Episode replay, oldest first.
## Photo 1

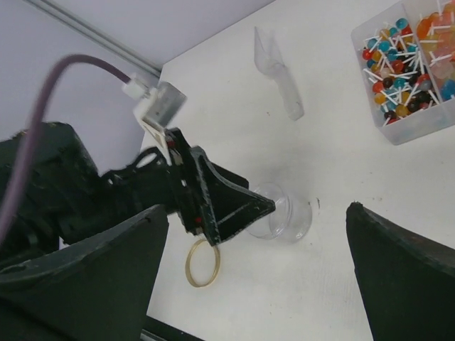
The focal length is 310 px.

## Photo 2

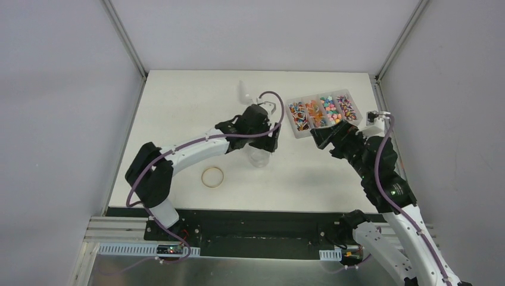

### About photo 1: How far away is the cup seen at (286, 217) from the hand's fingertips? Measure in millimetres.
about 268mm

